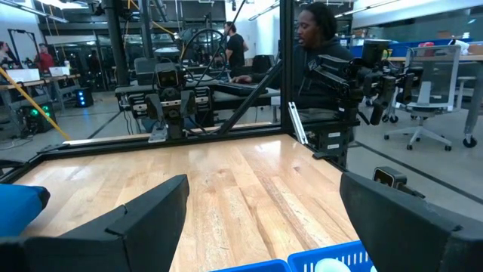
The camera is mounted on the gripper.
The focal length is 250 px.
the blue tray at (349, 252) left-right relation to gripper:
right
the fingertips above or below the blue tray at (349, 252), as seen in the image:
above
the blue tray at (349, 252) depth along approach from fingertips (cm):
10.8
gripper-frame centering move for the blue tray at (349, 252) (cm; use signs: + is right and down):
[10.5, 15.0]
